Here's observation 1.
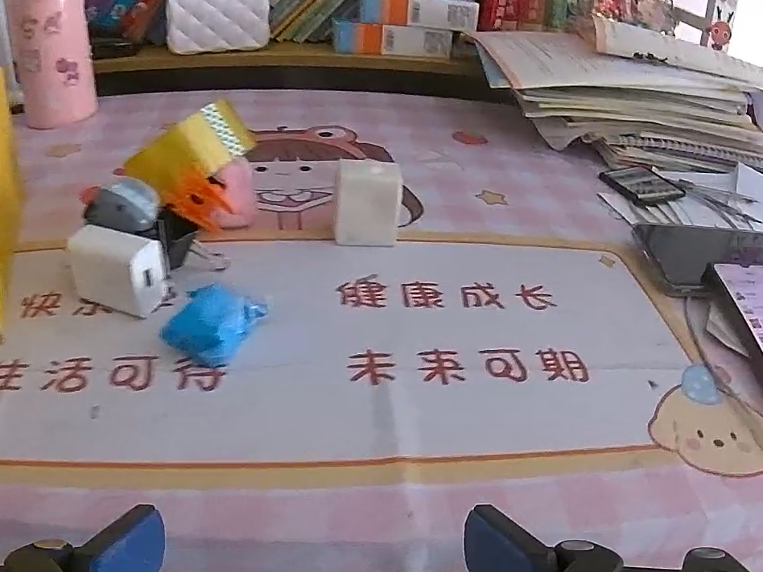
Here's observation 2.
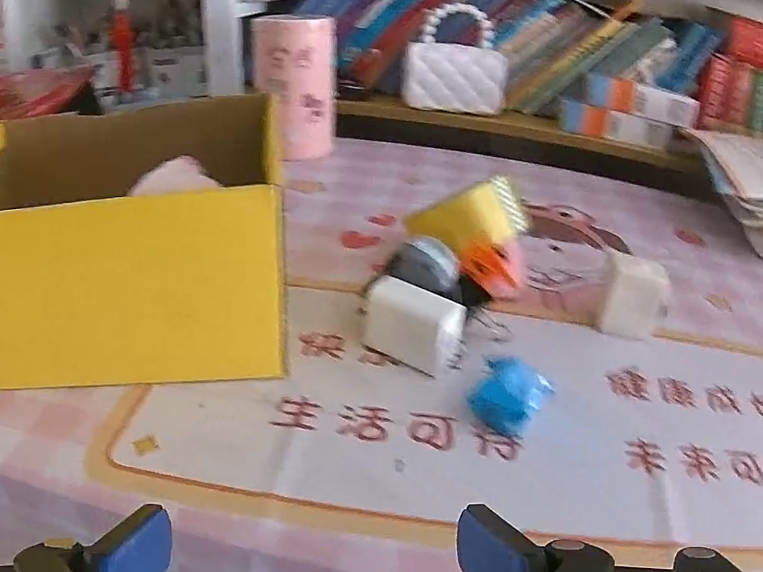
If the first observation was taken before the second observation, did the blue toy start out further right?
no

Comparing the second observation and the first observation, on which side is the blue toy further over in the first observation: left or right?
left

